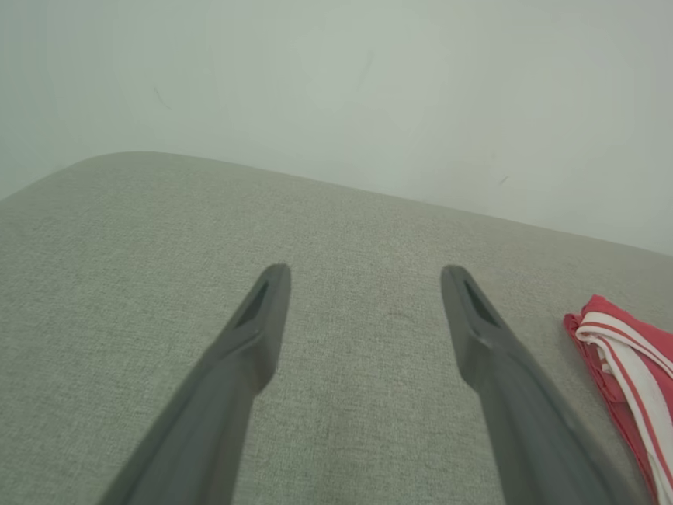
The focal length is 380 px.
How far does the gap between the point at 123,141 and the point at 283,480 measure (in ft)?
2.196

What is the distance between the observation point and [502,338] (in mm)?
77

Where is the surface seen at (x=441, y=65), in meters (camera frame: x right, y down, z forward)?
(0.158, -0.281, 0.564)

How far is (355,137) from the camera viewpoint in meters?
0.628

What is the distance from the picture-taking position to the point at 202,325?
236 millimetres

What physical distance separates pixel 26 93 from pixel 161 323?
0.650 m

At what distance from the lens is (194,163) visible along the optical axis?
46.5cm

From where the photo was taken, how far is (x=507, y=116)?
1.938ft

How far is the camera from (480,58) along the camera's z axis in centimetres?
55.4

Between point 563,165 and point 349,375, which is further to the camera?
point 563,165

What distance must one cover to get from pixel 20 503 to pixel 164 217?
0.231 m

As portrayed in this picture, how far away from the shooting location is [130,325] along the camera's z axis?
0.754ft

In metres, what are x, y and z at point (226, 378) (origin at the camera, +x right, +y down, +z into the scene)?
(-0.021, 0.025, 0.073)

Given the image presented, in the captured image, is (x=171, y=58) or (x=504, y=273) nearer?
(x=504, y=273)

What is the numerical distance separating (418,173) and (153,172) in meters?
0.412

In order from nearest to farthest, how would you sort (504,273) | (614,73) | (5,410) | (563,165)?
(5,410), (504,273), (614,73), (563,165)

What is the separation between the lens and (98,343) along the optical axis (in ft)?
0.714

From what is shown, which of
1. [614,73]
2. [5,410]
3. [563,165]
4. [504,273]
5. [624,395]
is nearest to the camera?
[5,410]

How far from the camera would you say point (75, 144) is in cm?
67.2

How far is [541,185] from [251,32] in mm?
530

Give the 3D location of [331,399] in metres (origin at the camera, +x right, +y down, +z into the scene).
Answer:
(-0.002, 0.081, 0.205)

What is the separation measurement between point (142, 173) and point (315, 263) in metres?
0.245

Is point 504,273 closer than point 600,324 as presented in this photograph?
No
